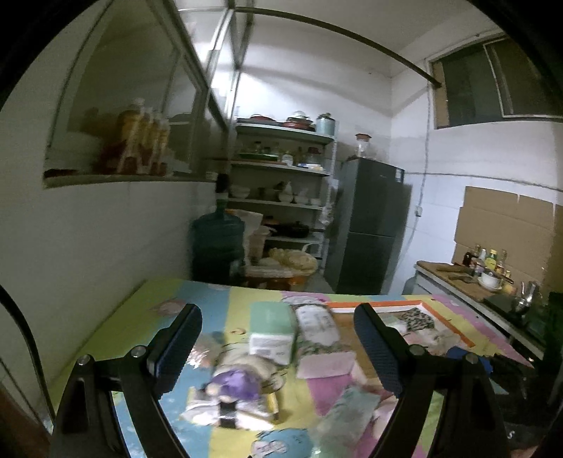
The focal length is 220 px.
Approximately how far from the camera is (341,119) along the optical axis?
7.005 feet

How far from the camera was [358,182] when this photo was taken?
1.816m

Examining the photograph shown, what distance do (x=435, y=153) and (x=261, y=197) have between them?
180.3 cm

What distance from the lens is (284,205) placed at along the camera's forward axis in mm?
2003

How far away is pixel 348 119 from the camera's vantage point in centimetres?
214.1

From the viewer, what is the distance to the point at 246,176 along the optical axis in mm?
2108

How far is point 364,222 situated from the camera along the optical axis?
194.2 centimetres

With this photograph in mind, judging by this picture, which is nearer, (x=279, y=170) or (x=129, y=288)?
(x=129, y=288)

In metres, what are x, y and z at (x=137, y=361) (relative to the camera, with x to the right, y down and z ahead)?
(-0.053, 0.043, 0.060)

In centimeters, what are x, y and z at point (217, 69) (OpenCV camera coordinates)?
(-48.7, -138.3, 121.6)

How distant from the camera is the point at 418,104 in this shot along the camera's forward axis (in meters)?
1.639

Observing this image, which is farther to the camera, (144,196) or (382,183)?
(382,183)

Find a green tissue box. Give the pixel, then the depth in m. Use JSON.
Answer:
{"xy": [271, 329], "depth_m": 0.286}

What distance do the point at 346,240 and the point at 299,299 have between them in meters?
1.589

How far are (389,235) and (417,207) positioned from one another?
423mm

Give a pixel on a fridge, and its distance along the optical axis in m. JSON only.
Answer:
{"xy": [369, 229], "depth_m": 1.973}

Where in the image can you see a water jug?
[217,243]

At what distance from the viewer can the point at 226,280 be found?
3.443ft

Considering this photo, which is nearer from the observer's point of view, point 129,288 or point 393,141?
point 129,288

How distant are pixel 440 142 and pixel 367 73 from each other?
145.8 centimetres

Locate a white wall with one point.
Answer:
(88,247)

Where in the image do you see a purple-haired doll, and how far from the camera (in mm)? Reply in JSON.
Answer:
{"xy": [235, 383], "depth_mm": 202}

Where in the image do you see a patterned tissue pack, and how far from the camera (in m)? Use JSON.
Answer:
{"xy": [316, 326], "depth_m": 0.315}
